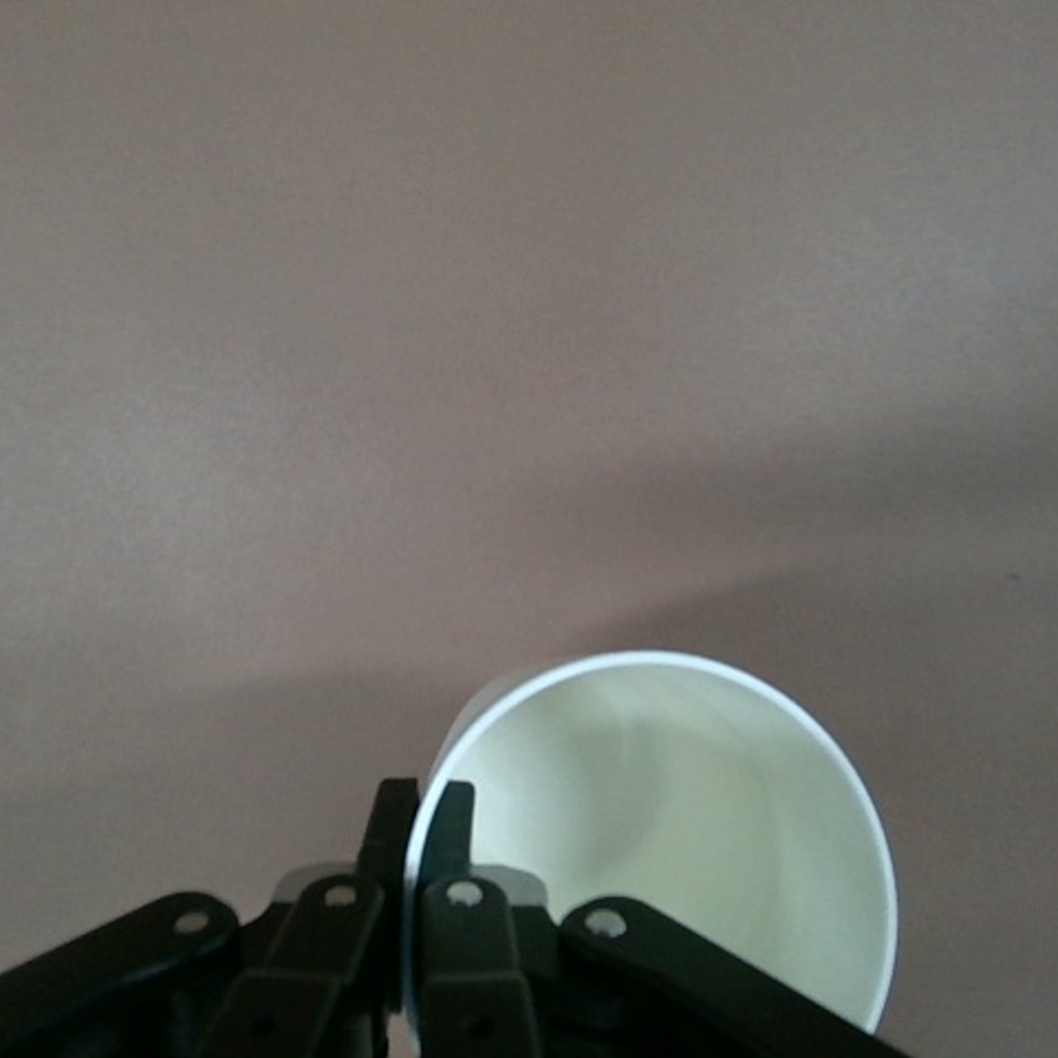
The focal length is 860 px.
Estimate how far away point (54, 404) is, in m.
0.28
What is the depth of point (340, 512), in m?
0.29
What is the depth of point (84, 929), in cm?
29.5
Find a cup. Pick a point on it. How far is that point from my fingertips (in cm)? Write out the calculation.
Where the fingertips would meet: pixel (422, 861), depth ≈ 16.4 cm
Cup: pixel (653, 776), depth ≈ 19.3 cm
Forward = object depth - fingertip depth = 19.3 - 16.4 = 2.9 cm
Right of the fingertips ≈ 5.0 cm
Down from the fingertips ≈ -0.8 cm
Distance = √(forward² + right² + down²) = √(2.9² + 5.0² + (-0.8)²) = 5.8 cm
